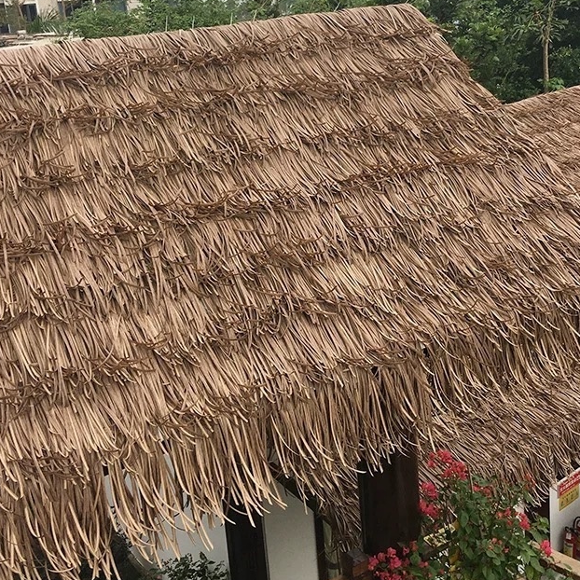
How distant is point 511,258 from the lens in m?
2.56

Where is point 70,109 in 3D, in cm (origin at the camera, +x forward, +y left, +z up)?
(251, 74, 61)

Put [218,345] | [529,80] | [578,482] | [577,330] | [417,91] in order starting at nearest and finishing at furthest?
[218,345] < [577,330] < [417,91] < [578,482] < [529,80]

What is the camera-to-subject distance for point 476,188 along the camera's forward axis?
2.75m

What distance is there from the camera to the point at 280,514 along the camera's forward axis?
4.56m

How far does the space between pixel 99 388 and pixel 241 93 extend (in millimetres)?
1309

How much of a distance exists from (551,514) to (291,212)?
500 cm

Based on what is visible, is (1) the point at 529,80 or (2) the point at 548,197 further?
(1) the point at 529,80

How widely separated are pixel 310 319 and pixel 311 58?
4.13ft

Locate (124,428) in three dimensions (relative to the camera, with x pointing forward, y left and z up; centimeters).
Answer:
(190, 43, -36)

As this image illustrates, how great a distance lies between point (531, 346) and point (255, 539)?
9.31 ft

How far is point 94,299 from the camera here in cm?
213

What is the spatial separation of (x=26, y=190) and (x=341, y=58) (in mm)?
1407

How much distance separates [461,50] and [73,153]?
39.3ft

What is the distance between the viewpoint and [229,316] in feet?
7.14

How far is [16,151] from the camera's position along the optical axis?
7.85 feet

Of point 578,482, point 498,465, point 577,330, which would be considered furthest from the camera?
point 578,482

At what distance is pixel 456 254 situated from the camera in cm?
254

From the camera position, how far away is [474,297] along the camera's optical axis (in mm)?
2409

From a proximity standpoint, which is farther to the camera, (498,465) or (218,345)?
(498,465)

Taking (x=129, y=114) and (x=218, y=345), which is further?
(x=129, y=114)

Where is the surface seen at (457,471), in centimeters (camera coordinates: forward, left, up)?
(293, -68, -74)

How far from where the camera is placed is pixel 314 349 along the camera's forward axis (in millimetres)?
2160
